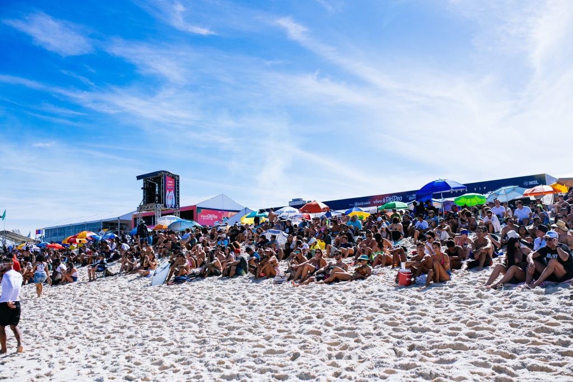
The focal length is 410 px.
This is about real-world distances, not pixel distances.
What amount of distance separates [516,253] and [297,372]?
4.18 metres

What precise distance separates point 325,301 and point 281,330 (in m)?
1.23

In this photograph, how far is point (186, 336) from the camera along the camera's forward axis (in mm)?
6434

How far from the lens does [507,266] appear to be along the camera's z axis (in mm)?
6582

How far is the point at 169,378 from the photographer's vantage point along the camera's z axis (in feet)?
16.2

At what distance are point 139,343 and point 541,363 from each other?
5445 mm

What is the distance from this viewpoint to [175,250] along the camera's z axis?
1308 cm

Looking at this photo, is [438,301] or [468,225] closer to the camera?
[438,301]

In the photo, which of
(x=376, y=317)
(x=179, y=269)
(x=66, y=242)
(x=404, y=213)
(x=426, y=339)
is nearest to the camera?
(x=426, y=339)

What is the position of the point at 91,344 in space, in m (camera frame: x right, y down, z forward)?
(-3.26, 2.57, 6.90)

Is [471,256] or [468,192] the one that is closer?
[471,256]

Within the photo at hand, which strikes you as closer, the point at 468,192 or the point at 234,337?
the point at 234,337

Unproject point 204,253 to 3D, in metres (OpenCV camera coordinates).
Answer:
(-2.41, 1.83, 12.15)

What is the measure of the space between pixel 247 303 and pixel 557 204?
35.6 feet

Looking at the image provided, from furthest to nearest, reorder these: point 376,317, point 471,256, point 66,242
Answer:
point 66,242 > point 471,256 > point 376,317

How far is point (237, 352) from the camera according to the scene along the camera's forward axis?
549 cm

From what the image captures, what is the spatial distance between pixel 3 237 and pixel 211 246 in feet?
92.7

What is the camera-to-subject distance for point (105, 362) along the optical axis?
5.86 meters

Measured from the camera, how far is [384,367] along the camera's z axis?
14.3ft

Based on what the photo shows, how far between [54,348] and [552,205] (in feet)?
51.8

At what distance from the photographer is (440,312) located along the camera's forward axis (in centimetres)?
566

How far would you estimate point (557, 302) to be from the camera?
17.1 feet

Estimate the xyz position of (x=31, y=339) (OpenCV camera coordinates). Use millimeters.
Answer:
(-4764, 2776, 7711)
